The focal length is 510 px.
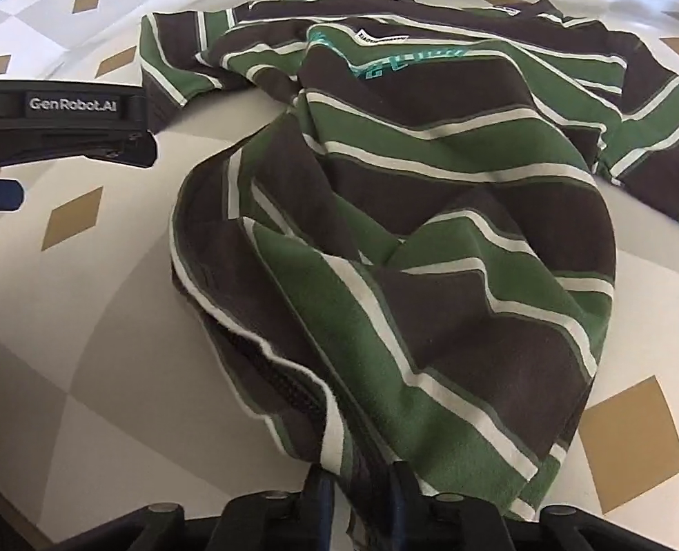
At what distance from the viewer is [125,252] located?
0.282 m

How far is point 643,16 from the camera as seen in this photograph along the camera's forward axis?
45.5 cm

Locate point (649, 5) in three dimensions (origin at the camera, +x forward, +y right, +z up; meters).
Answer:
(0.495, 0.378, 0.357)

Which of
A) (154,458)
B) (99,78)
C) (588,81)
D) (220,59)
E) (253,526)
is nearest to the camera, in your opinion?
(253,526)

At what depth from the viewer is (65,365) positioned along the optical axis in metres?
0.249

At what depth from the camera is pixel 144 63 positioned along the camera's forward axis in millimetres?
370

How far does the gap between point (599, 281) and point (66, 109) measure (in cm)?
21.6

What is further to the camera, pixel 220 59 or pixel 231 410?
pixel 220 59

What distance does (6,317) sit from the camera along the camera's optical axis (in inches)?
10.85

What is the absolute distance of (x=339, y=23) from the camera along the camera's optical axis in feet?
1.125

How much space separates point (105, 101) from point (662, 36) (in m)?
0.453

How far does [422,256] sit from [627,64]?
0.849 feet

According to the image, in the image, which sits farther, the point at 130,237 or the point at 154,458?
the point at 130,237

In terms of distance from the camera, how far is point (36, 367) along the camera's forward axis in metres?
0.253

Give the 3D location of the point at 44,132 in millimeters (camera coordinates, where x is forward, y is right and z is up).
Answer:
(155, -103, 53)

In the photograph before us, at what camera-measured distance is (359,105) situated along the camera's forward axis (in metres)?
0.287

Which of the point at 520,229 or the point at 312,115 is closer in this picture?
the point at 520,229

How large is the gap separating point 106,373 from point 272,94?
0.675 feet

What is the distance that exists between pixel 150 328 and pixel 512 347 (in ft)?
0.570

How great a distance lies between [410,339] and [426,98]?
0.172 m

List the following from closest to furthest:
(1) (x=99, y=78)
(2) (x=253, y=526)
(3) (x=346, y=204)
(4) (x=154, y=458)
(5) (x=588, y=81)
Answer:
(2) (x=253, y=526) → (4) (x=154, y=458) → (3) (x=346, y=204) → (5) (x=588, y=81) → (1) (x=99, y=78)

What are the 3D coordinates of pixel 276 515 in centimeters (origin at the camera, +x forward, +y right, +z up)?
(8.9, -1.2, -4.5)

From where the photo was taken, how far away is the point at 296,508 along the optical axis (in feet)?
0.305
